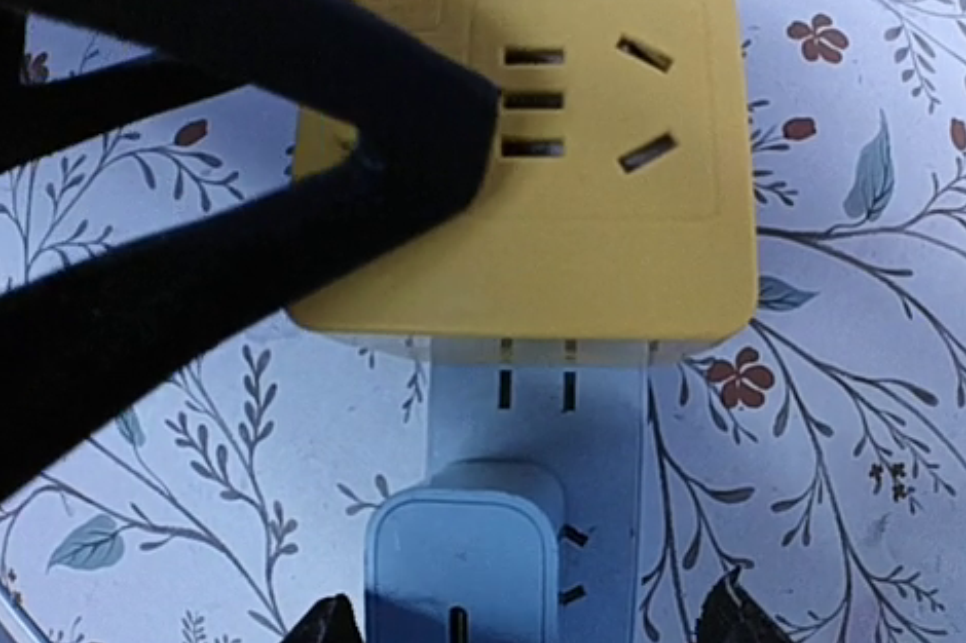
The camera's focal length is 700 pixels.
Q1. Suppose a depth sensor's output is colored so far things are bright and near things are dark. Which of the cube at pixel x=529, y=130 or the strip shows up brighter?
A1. The strip

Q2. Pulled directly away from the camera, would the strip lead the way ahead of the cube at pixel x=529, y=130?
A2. Yes

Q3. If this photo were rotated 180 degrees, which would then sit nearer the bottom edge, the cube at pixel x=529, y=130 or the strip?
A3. The cube

